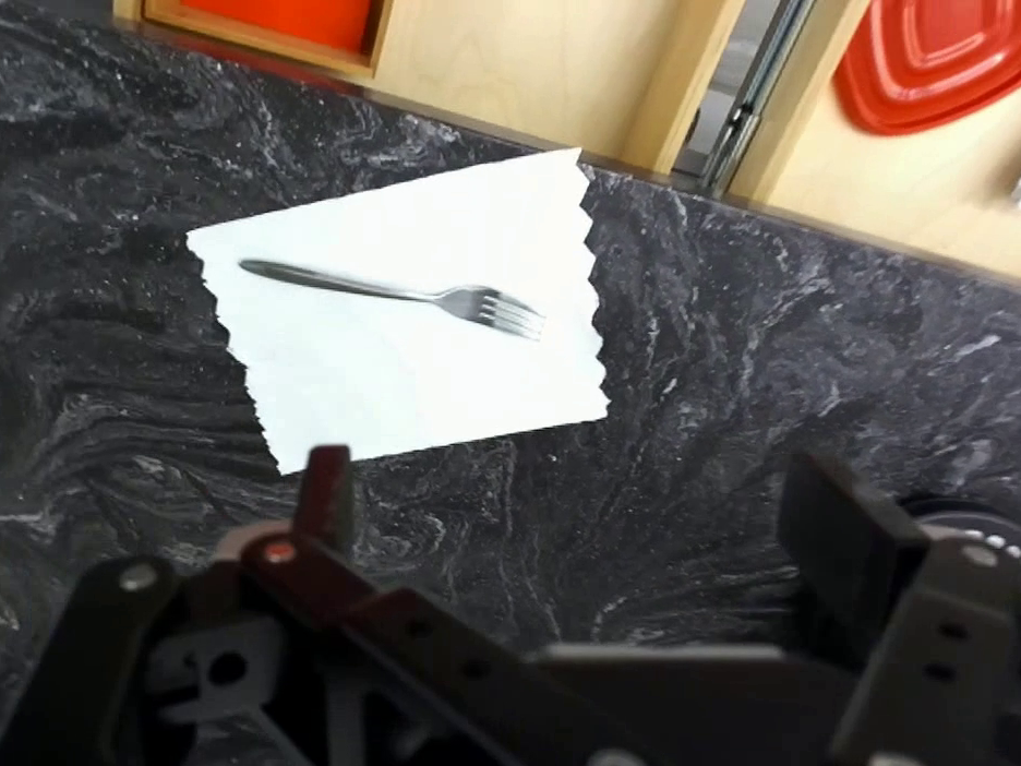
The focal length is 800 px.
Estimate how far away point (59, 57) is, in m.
0.443
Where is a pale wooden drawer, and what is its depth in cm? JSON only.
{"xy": [524, 64], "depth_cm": 59.7}
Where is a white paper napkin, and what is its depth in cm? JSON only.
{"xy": [394, 378], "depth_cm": 55.7}
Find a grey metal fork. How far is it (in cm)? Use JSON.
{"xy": [373, 290], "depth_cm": 52.1}
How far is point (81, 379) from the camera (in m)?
0.552
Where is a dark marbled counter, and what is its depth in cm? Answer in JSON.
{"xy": [101, 438], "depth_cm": 57.9}
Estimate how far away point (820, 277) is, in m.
0.526
